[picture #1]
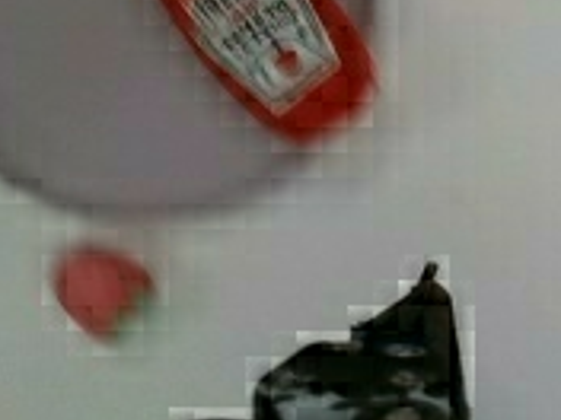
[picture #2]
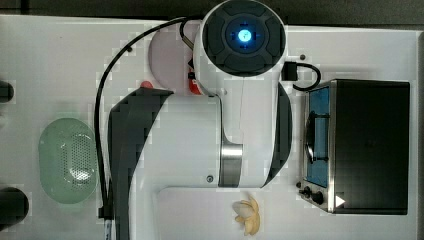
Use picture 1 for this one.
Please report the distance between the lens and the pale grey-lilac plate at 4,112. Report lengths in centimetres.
I'd say 55 centimeters.

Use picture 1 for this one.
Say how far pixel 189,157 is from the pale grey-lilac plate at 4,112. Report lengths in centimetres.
My estimate is 10 centimeters.

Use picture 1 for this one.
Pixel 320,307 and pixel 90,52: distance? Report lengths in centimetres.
Close to 19 centimeters.

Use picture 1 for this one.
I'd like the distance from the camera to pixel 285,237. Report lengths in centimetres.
The depth is 55 centimeters.

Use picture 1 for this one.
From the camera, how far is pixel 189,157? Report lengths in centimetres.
Looks like 55 centimeters.

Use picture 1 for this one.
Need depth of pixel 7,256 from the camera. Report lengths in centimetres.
56 centimeters or so.

